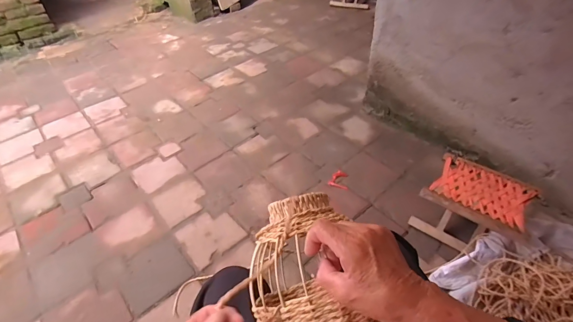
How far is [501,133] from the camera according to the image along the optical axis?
3.729ft

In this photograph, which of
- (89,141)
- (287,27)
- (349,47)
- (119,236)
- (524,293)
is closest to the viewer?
(524,293)

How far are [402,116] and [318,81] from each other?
0.55 metres

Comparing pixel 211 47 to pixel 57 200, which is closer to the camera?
pixel 57 200

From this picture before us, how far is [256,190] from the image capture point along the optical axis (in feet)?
3.97

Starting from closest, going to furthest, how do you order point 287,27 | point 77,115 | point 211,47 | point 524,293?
point 524,293 < point 77,115 < point 211,47 < point 287,27

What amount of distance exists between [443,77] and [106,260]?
4.486ft

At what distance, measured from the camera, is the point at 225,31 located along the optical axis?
2.39 metres

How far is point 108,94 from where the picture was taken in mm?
1771

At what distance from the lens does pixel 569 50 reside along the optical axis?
859 mm

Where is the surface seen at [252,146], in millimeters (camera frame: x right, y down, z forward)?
(-154, -63, 1405)

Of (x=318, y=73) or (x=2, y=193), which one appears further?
(x=318, y=73)

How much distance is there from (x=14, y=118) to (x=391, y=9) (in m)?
1.93

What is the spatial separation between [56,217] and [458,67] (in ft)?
5.21

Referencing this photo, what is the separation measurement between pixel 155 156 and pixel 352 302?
50.68 inches

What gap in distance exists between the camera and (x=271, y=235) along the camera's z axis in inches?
15.50

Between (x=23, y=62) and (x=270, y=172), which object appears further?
(x=23, y=62)

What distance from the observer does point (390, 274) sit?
0.29 m

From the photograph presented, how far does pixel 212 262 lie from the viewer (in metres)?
1.01

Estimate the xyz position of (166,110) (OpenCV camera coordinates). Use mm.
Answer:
(-629, -265, 1646)

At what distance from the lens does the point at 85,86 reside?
1841mm

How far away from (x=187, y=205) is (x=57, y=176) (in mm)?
601

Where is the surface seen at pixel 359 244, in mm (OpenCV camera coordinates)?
(70, 80, 300)
